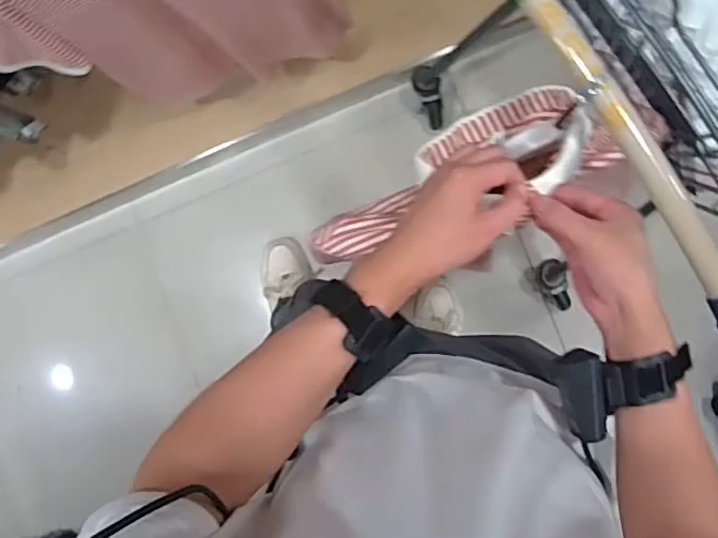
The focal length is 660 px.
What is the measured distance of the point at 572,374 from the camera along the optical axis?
0.464 m

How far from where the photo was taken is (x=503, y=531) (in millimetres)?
329

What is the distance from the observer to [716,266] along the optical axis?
452 millimetres

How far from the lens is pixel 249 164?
1.438 m

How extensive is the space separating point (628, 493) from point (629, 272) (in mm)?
169

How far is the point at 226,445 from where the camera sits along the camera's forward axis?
398 millimetres

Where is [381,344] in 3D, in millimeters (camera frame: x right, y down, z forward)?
(16, 55, 474)

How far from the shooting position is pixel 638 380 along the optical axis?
443 millimetres

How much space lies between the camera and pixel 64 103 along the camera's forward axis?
132.1cm

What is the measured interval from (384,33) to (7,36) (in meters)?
0.817

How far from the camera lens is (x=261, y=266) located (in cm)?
141.6

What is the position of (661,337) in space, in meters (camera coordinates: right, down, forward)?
(0.220, 0.057, 0.443)

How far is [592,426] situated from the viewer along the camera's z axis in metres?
0.463

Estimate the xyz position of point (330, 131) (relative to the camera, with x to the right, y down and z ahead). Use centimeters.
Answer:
(-6.2, -30.1, 142.4)
